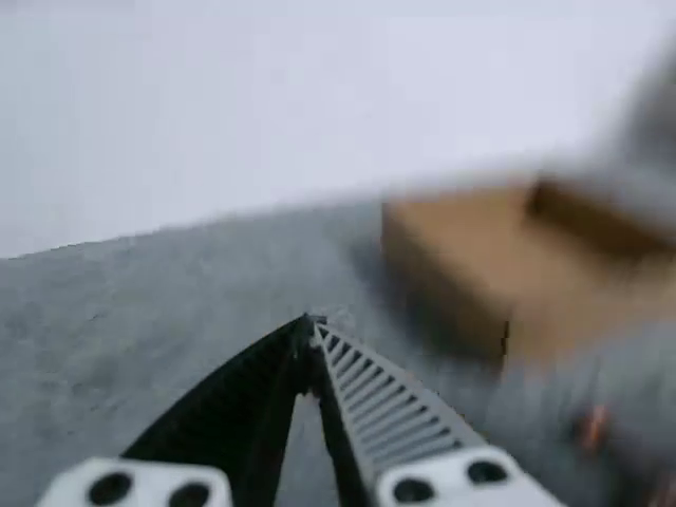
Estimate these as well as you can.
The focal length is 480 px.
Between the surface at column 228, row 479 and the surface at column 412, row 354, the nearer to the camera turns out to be the surface at column 228, row 479.
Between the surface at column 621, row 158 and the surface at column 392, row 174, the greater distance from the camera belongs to the surface at column 621, row 158.
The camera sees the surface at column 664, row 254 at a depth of 0.330m.
